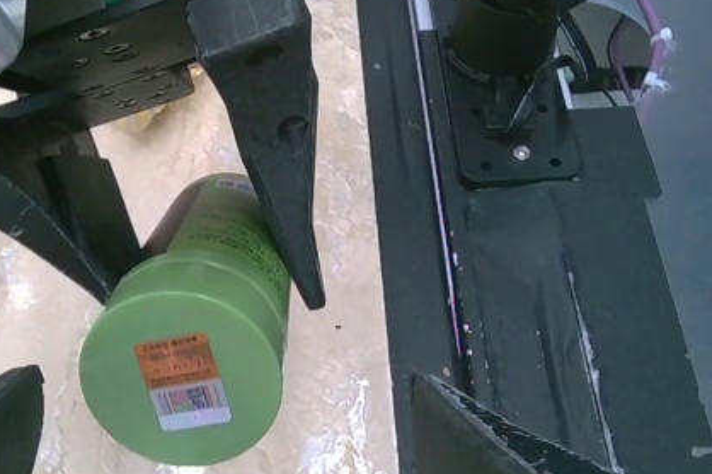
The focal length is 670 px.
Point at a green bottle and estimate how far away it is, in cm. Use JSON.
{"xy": [186, 346], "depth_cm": 15.5}
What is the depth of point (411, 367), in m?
0.356
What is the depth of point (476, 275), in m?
0.372
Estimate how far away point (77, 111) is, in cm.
19.7
